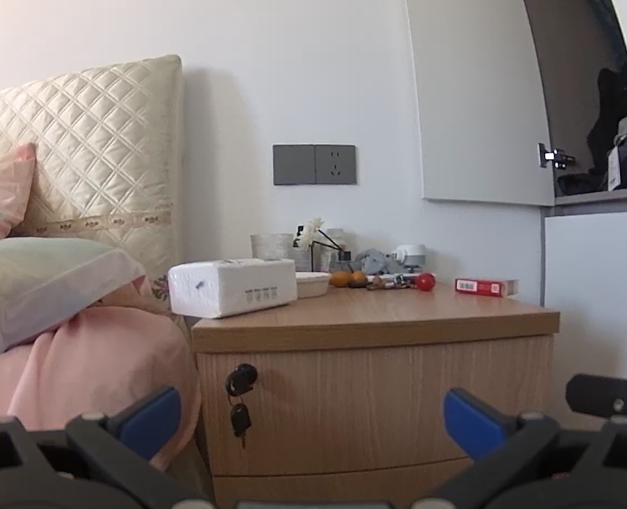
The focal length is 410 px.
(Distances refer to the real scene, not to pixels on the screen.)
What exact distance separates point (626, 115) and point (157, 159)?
1077 mm

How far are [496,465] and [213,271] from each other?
1.253 feet

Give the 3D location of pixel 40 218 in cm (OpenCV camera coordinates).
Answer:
(-51.5, -8.2, 64.6)

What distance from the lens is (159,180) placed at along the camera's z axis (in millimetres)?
701

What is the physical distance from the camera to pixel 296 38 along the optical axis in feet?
2.751

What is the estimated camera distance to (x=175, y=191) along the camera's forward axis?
73.2cm

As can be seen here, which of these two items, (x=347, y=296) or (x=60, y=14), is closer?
(x=347, y=296)

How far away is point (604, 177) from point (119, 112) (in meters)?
1.035

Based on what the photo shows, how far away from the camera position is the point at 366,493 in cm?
40.0

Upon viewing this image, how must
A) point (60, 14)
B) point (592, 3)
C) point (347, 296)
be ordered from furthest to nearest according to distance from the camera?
point (592, 3) → point (60, 14) → point (347, 296)

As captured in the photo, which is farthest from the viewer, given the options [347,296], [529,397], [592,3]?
[592,3]

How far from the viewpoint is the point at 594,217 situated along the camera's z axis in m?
0.705

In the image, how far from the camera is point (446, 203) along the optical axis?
2.881 feet

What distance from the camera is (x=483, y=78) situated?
2.798ft

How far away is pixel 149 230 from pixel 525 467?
70.7cm

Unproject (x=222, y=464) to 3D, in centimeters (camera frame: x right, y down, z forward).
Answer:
(-9.9, 22.4, 39.1)

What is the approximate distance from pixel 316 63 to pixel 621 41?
90.9 centimetres

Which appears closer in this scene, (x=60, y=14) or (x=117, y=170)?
(x=117, y=170)

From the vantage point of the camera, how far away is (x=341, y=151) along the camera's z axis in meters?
0.854

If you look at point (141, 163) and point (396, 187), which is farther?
point (396, 187)

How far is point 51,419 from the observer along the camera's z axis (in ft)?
0.794

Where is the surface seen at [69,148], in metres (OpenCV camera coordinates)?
(-0.462, -0.213, 0.660)

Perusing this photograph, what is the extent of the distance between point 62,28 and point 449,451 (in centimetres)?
118.6
